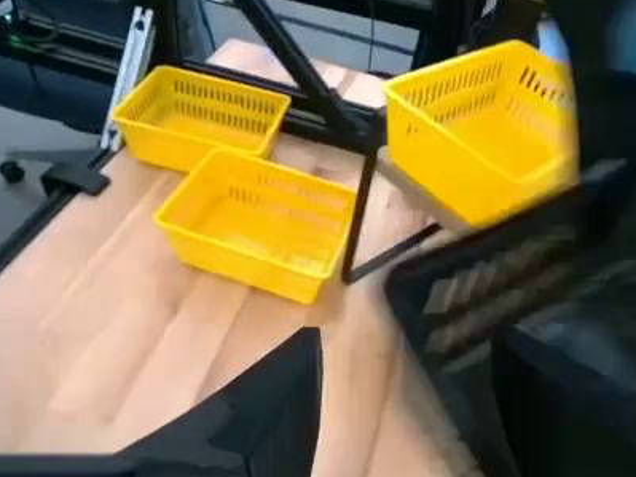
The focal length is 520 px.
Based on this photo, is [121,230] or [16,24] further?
[16,24]

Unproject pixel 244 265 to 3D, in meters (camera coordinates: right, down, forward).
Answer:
(-0.059, 0.023, 0.434)

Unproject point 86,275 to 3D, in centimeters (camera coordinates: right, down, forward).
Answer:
(-19.6, 3.2, 45.5)

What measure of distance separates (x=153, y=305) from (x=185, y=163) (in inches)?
6.52

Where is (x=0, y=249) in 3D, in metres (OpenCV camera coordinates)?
(-0.271, 0.010, 0.464)

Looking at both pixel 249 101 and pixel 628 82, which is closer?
pixel 628 82

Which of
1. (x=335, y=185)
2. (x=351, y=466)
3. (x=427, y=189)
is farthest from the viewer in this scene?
(x=335, y=185)

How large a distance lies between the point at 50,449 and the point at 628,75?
0.39 meters

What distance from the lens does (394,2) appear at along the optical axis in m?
0.80

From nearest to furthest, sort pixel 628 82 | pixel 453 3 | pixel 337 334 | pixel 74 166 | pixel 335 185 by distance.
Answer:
pixel 628 82, pixel 337 334, pixel 335 185, pixel 74 166, pixel 453 3

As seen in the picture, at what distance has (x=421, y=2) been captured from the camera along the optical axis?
792 mm

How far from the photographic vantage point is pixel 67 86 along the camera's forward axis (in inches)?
32.42

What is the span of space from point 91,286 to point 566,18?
1.364 feet

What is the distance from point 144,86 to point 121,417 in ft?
1.12

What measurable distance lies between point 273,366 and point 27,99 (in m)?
1.28

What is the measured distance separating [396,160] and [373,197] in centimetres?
21.2

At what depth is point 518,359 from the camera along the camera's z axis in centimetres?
8.8

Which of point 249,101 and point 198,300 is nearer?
point 198,300

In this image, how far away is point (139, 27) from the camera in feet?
1.89

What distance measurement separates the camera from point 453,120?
15.28 inches

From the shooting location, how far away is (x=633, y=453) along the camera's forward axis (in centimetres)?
5.7

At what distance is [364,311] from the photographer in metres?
0.46

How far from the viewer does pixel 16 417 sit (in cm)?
36.6
